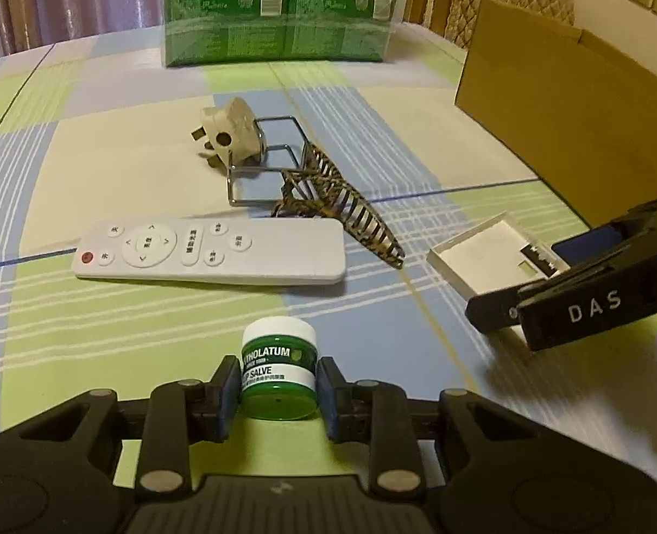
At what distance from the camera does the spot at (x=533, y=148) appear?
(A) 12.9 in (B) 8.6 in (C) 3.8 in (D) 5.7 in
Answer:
A
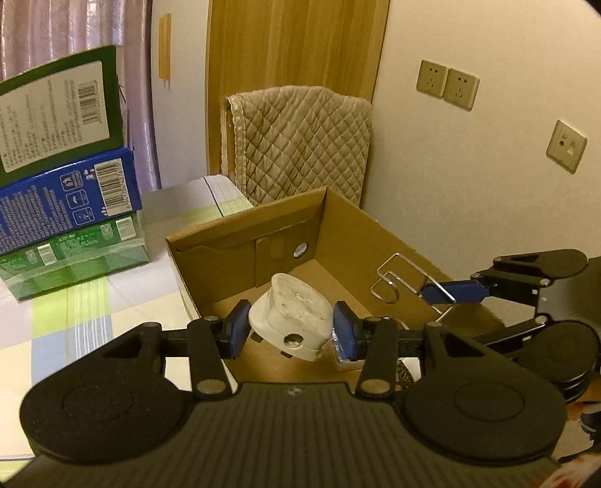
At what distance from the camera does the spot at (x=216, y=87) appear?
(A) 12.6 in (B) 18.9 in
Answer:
B
